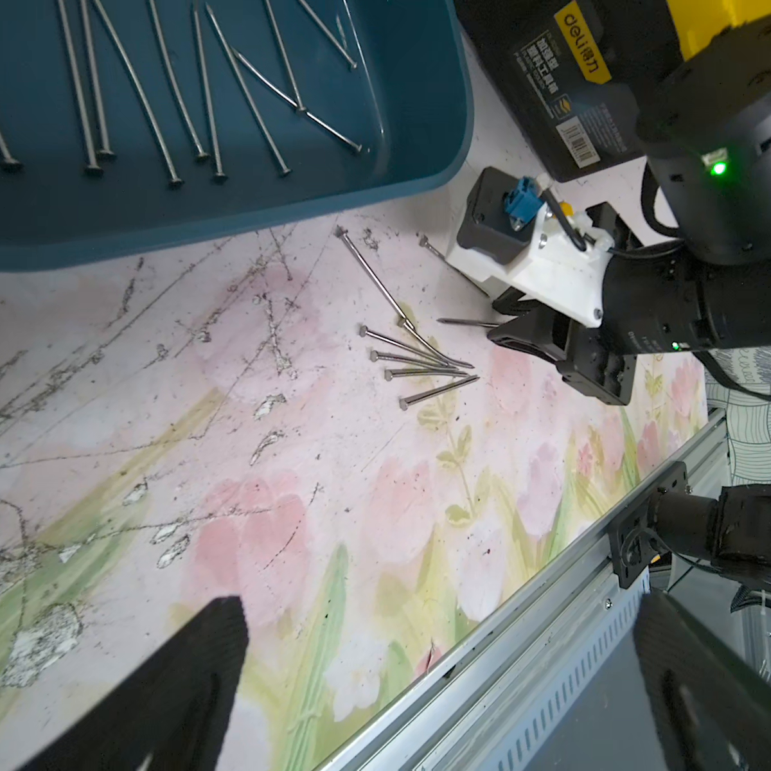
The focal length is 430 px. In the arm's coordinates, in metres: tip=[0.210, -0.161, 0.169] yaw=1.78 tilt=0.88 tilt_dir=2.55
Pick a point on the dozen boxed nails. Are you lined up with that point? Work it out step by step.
Dozen boxed nails: pixel (206, 101)
Where the gripper would land if lowered vertically: (232, 510)
Offset right in the image ≈ -0.023 m
Offset up in the image ≈ 0.179 m
Image right, in the arm's axes = (cos(yaw), sin(yaw)) = (cos(1.78), sin(1.78)) = (-0.208, 0.978)
Image up, in the arm's axes = (-sin(yaw), cos(yaw)) = (-0.978, -0.208)
Move = offset right * image right + offset up * image up = -0.023 * (-0.208, 0.978) + 0.179 * (-0.978, -0.208) = (-0.170, -0.060) m
Target = tip + move = (0.210, -0.161) + (-0.170, -0.060) = (0.040, -0.221) m
Length of the move = sqrt((-0.170)^2 + (-0.060)^2) = 0.180 m
Lined up (within 0.02 m)? 0.180 >= 0.02, so no
